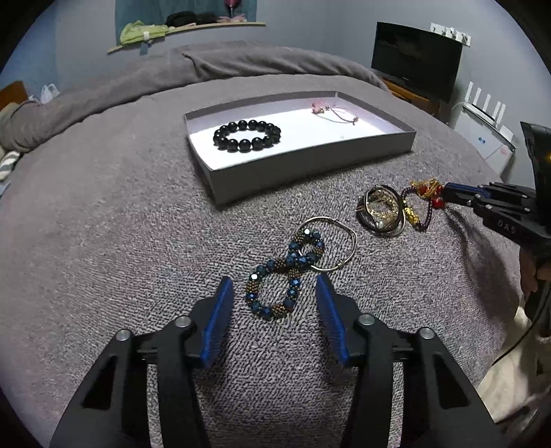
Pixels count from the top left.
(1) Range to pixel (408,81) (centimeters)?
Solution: ~96.8 cm.
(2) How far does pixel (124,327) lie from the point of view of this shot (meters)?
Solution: ~0.103 m.
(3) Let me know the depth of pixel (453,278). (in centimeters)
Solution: ~14.3 cm.
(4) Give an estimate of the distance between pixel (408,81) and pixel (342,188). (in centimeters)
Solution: ~148.3 cm.
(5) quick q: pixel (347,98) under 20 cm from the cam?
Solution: No.
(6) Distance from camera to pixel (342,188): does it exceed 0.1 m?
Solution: Yes.
